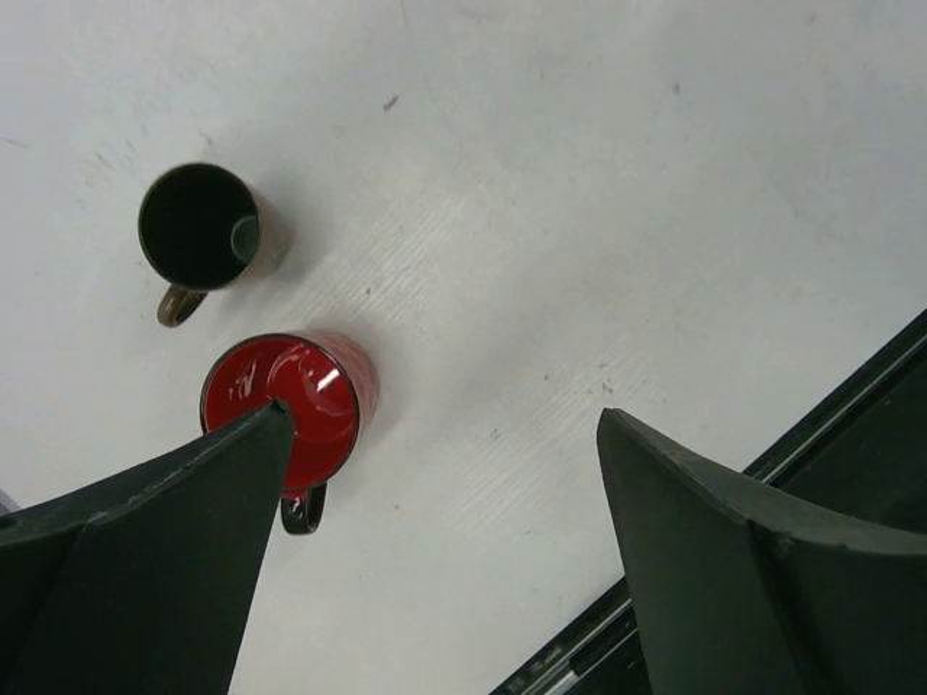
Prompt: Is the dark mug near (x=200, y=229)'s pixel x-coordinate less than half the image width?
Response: Yes

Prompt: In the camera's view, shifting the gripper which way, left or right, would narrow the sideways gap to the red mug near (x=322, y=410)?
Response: Left

